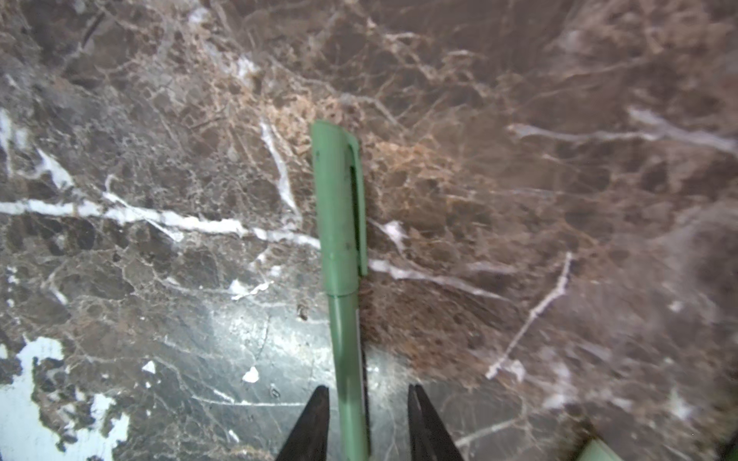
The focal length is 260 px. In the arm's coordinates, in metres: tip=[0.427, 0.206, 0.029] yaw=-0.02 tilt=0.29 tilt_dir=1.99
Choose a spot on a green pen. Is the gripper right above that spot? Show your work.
Green pen: pixel (351, 359)
Spot straight below the gripper: (367, 359)
Offset right in the picture ≈ -0.006 m
Offset up in the picture ≈ 0.002 m
Picture right, in the arm's axes = (cos(yaw), sin(yaw)) = (cos(-0.02), sin(-0.02)) = (1.000, -0.020)
Picture up, in the arm's axes = (-sin(yaw), cos(yaw)) = (0.020, 1.000)
Move = offset right × picture right + offset up × picture up = -0.006 × (1.000, -0.020) + 0.002 × (0.020, 1.000) = (-0.006, 0.002) m
New position = tip + move = (0.427, 0.206) + (-0.006, 0.002) = (0.421, 0.208) m
Length of the move = √((-0.006)² + 0.002²) = 0.006 m
Lined up (within 0.02 m)? 0.006 < 0.02, so yes
